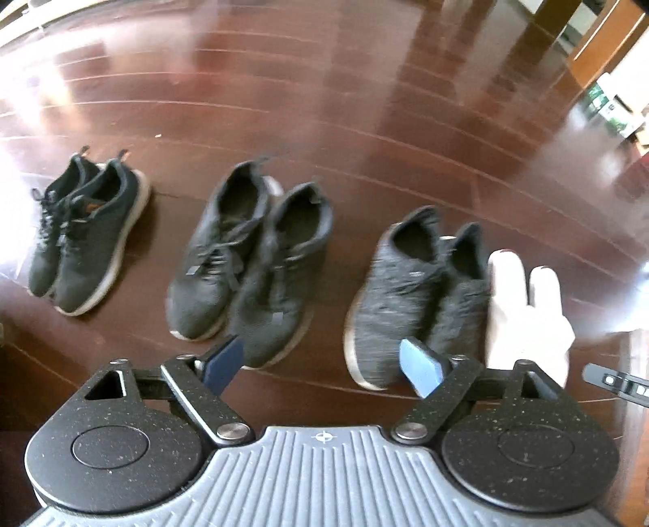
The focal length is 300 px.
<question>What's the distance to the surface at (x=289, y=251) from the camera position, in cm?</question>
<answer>Roughly 39.7 cm</answer>
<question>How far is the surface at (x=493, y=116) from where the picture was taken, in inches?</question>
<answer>Roughly 27.8 in</answer>
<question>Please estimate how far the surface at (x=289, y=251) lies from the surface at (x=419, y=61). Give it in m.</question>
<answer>Roughly 0.784 m</answer>
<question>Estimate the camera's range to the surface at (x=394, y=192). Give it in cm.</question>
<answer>Roughly 54.8 cm</answer>
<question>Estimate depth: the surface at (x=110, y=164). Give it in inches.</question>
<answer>Roughly 15.0 in</answer>
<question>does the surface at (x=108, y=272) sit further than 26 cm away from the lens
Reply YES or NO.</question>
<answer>YES</answer>
